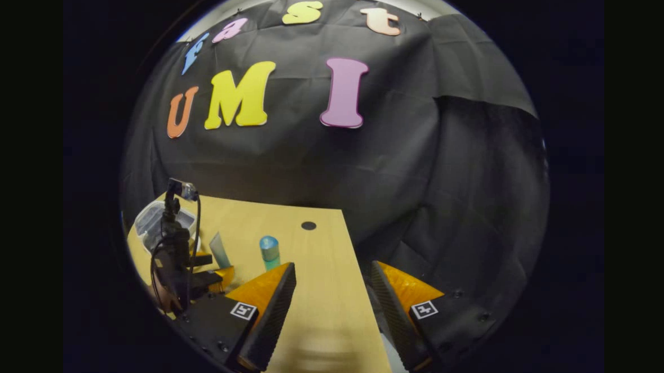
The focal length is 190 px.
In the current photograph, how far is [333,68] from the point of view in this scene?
61.3 centimetres

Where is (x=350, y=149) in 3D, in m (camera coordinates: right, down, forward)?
(0.078, -0.177, 0.756)

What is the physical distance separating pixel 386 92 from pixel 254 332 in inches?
34.05

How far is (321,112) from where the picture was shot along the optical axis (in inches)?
27.06

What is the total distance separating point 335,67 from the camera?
2.008ft

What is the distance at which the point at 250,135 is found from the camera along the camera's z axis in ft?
2.278

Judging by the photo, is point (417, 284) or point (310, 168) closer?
point (417, 284)

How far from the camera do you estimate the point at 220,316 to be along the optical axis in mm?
54

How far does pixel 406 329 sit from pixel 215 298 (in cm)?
10.2

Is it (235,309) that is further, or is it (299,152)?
(299,152)

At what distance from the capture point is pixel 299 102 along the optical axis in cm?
66.2

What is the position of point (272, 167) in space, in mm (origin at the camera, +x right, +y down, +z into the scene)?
(-250, -94, 757)

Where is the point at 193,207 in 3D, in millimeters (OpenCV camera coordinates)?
(-662, 92, 700)

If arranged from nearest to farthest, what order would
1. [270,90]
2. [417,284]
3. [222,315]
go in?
[222,315]
[417,284]
[270,90]

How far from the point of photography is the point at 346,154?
2.506 ft

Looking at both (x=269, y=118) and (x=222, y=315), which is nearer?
(x=222, y=315)

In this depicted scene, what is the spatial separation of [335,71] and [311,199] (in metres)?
0.641

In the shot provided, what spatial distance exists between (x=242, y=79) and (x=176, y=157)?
499mm

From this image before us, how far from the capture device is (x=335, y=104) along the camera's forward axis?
677 mm

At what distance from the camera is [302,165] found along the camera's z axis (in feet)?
2.508

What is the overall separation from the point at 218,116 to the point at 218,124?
0.137 feet

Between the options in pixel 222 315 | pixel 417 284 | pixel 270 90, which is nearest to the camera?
pixel 222 315

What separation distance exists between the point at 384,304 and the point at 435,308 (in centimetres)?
4.4
